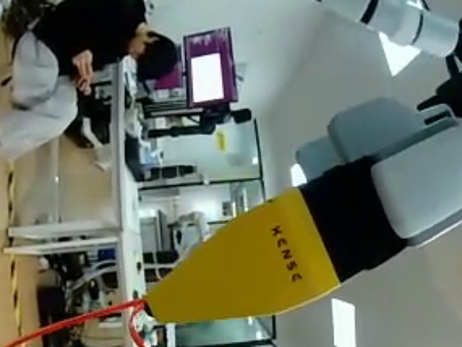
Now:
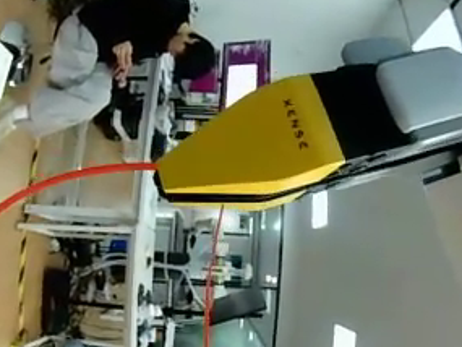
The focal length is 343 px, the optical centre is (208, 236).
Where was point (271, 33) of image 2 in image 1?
[230, 19]
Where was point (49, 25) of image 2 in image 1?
[6, 44]
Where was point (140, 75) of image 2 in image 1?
[103, 80]
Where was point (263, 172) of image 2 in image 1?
[260, 306]
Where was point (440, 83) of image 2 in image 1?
[441, 175]
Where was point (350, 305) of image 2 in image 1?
hidden
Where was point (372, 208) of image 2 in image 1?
hidden
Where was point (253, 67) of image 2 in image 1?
[216, 56]
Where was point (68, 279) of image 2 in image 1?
[62, 294]
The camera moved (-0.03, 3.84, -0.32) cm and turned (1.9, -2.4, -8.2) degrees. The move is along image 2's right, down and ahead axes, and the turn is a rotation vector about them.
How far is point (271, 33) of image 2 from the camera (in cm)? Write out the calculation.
In image 1: (230, 19)
Lens distortion: too large to triangulate
Depth ≈ 310.2 cm
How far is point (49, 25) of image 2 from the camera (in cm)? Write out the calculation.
In image 1: (6, 44)
Lens distortion: too large to triangulate
Depth ≈ 170.7 cm
